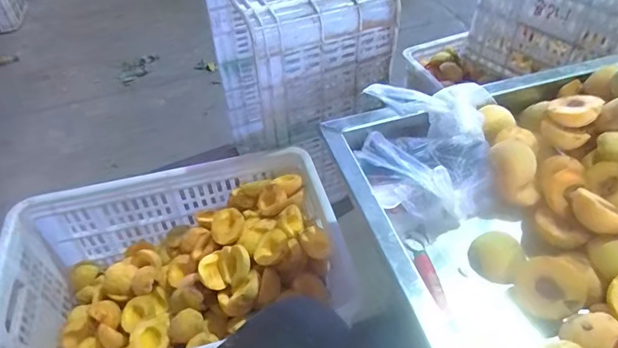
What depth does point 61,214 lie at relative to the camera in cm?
78.1

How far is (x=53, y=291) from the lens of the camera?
0.81 m

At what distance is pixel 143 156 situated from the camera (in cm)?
123.2

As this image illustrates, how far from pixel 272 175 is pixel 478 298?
17.98 inches

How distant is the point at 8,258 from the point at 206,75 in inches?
35.94

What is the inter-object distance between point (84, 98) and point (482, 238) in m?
1.30

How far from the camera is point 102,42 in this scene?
5.314 feet

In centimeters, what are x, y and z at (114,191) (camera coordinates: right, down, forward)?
(-34.3, 3.1, 77.7)

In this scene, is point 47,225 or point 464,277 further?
point 47,225

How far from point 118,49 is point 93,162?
0.57 m

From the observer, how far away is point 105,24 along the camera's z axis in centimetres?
173.8

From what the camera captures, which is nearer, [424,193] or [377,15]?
[424,193]

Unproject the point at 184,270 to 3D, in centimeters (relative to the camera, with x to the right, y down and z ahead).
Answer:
(-21.9, 17.0, 77.3)

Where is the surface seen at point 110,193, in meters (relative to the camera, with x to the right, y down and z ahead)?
(-0.352, 0.035, 0.779)

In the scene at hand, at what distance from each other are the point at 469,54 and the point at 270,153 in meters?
0.51

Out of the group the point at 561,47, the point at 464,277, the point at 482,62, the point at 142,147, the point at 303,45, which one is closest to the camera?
the point at 464,277

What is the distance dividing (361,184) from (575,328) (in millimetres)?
251

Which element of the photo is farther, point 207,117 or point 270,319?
point 207,117

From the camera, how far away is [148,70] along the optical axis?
1486 mm

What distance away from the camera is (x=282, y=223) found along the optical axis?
73.0 centimetres

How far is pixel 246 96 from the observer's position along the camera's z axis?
3.732ft

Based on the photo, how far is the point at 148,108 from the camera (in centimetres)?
134.1

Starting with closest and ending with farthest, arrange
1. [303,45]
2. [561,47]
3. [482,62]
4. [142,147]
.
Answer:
[303,45]
[561,47]
[482,62]
[142,147]
